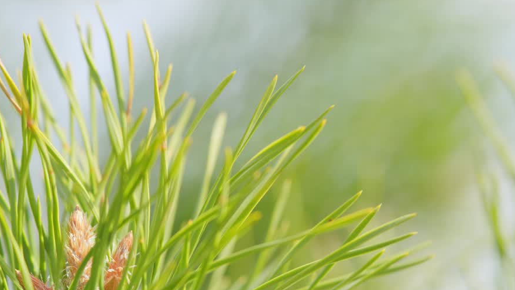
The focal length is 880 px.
- 340 mm — is the small pine cone seen at (78, 243) closer than that to the camera? True or false?
- True.
